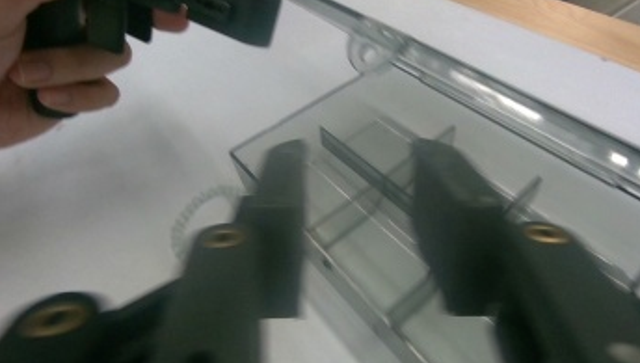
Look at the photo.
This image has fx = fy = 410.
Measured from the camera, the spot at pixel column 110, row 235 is 26 cm away.
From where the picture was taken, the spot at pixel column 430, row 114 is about 29 cm away.
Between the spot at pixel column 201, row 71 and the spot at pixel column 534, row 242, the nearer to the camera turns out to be the spot at pixel column 534, row 242.
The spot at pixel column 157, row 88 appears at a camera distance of 36 cm.
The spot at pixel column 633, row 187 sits 23 cm from the camera.
